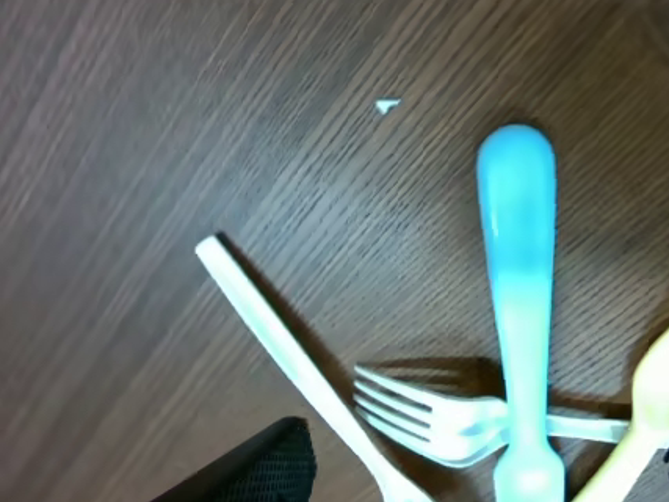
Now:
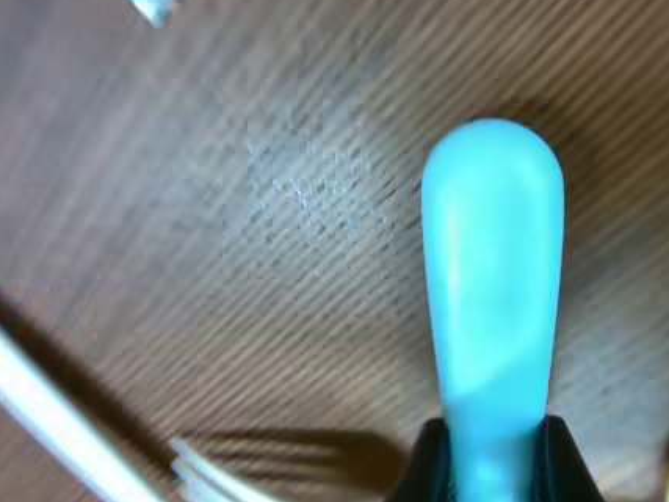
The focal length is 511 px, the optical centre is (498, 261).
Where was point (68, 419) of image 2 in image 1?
[291, 354]
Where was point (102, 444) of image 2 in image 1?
[309, 372]
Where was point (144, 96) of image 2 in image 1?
[372, 154]
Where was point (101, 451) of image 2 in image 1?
[308, 376]
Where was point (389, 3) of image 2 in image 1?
[514, 104]
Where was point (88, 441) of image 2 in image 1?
[301, 370]
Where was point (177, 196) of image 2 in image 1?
[382, 210]
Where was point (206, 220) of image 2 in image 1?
[397, 224]
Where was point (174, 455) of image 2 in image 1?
[352, 381]
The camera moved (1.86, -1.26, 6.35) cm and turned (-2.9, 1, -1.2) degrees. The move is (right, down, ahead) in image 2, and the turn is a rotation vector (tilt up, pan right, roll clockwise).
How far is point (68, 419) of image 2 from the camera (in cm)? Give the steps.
Same point in image 1: (291, 354)
Lens distortion: too large to triangulate
Depth by eye ≈ 10.8 cm
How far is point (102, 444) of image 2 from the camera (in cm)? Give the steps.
Same point in image 1: (309, 372)
Lens distortion: small
With the camera's turn undone = (309, 372) rotated by (2.9, -1, 1.2) degrees = (299, 342)
Parallax in x = 299 - 102 = 197 px
Pixels from centre = 299 - 498 = -199 px
Depth = (focal length * move right - pixels from centre * move ahead) / parallax = (511 * 1.86 - (-199) * 6.35) / 197 = (950.46 - (-1263.65)) / 197 = 2214.11 / 197 = 11.2 cm
